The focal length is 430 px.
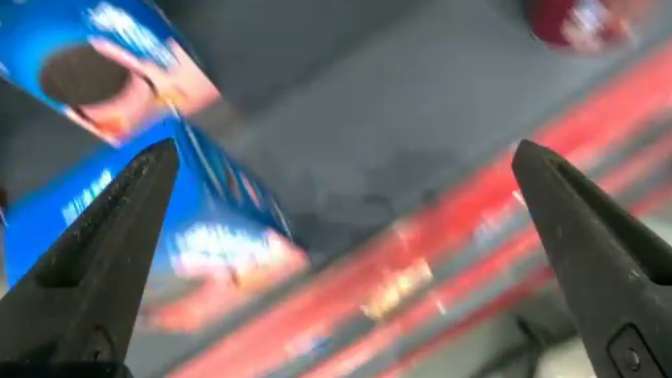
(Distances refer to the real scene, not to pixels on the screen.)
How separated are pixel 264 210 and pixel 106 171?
3.44 inches

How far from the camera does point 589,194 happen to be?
0.105 meters

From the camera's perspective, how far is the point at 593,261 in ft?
0.319

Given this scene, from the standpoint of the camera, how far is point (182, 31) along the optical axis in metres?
0.400

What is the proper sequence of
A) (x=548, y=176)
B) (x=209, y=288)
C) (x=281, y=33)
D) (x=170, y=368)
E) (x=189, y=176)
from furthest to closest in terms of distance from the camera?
(x=281, y=33) > (x=170, y=368) > (x=209, y=288) > (x=189, y=176) > (x=548, y=176)

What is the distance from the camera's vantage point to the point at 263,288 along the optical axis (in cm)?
28.7

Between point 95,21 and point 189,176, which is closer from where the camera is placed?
point 189,176

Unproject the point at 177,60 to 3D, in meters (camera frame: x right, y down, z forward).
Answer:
(-0.118, -0.096, 0.314)

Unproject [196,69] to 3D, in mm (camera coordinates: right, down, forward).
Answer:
(-110, -94, 331)

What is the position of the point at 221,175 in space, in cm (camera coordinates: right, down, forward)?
(-5.2, -0.6, 19.2)

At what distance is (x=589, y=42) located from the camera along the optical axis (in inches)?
11.08

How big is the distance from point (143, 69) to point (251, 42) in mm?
102

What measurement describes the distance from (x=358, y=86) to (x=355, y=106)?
0.056 feet

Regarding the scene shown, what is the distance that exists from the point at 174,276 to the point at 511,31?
0.279 metres

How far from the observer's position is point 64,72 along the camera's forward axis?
0.904 feet

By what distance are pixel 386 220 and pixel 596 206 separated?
0.621ft

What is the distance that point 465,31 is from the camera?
0.324m

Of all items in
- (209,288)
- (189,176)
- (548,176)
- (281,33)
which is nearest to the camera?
(548,176)

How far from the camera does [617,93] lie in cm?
28.5

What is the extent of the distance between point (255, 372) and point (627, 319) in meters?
0.268

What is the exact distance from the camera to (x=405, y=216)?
287 mm

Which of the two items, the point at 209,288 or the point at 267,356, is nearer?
the point at 209,288

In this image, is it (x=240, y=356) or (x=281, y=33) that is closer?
(x=240, y=356)
